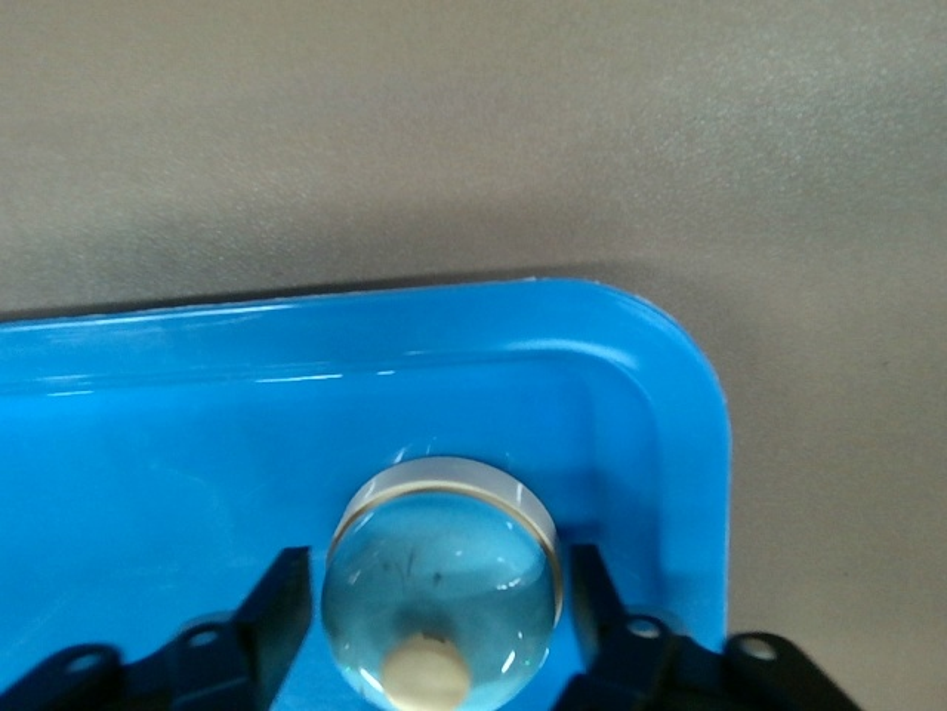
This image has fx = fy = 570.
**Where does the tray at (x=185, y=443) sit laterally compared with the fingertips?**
72 millimeters left

